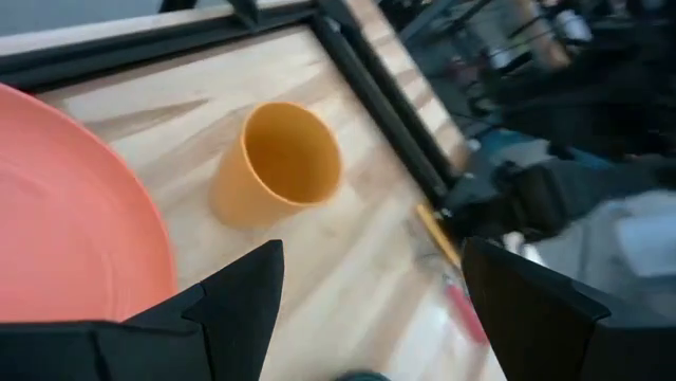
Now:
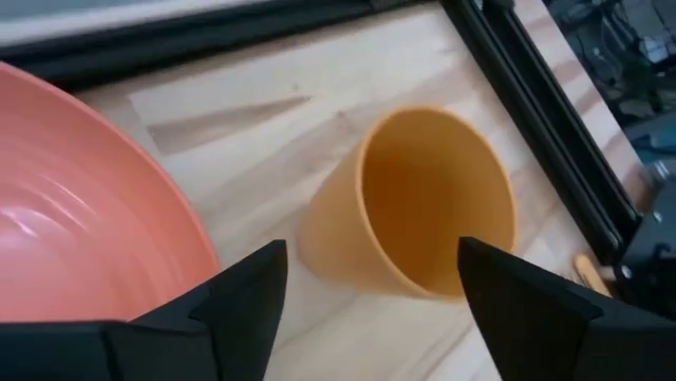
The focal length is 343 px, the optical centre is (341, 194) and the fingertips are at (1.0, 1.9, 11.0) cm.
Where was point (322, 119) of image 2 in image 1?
[219, 115]
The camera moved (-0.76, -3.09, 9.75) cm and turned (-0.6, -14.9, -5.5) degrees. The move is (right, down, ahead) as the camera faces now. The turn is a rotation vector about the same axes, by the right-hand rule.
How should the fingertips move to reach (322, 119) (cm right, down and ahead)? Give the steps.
Match in image 1: (219, 115)
Lens distortion: small
Without the rotation = (219, 115) rotated by (0.6, 14.9, 5.5) degrees = (320, 109)
Shift in y = 109 − 119 = -10 px
Pixels from centre = 109 − 194 = -85 px
Depth = (focal length × move down − pixels from centre × move ahead) / shift = (343 × (-3.09) − (-85) × 9.75) / (-10) = (-1059.87 − (-828.75)) / (-10) = -231.12 / (-10) = 23.1 cm
Right of the camera = (x − centre x) × depth / focal length = (322 − 341) × 23.1 / 343 = -1.3 cm
Down from the camera = (y − centre y) × depth / focal length = (119 − 194) × 23.1 / 343 = -5.1 cm
Offset = (right, down, depth) − fingertips = (-1.3, -5.1, 23.1) − (1.0, 1.9, 11.0) = (-2.3, -7.0, 12.1) cm
Is that point where the fingertips would close? no
